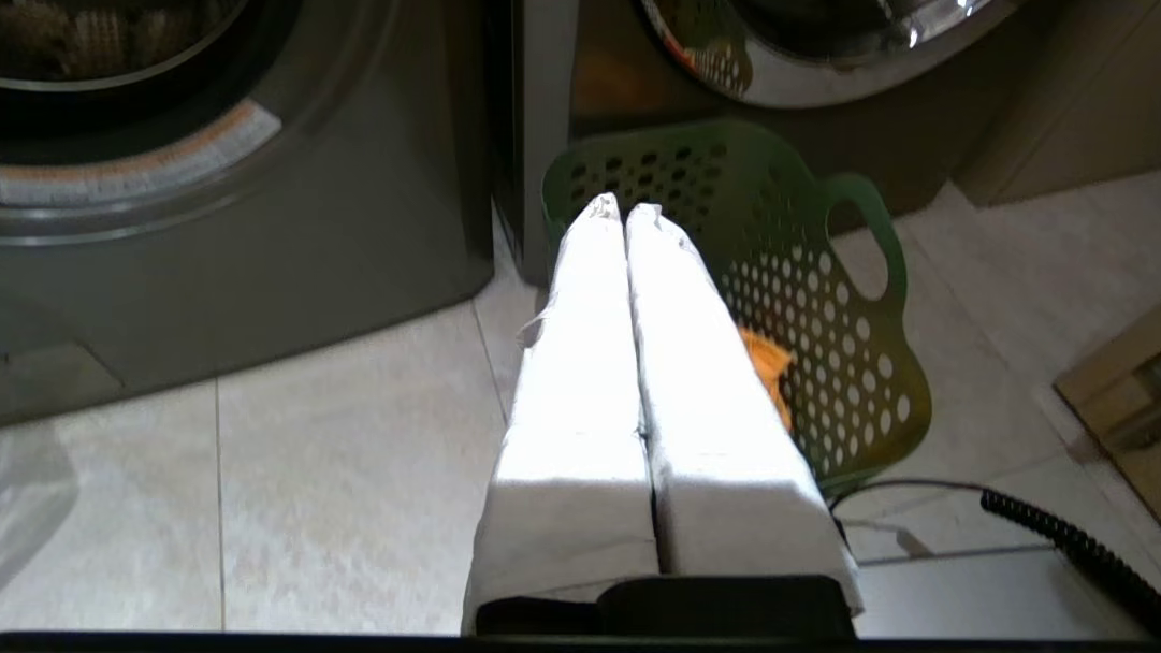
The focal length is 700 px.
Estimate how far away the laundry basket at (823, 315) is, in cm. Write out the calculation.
Real span: about 39.5 cm
Endpoints: (626, 132), (932, 416)
Span in pixels = sqrt((932 - 626)^2 + (416 - 132)^2) = 417 px
Distance from the camera = focal length * real span / span in pixels = 700 * 39.5 / 417 = 66.3 cm
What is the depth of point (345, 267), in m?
0.81
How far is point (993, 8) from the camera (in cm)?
73.5
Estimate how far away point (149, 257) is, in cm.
68.4
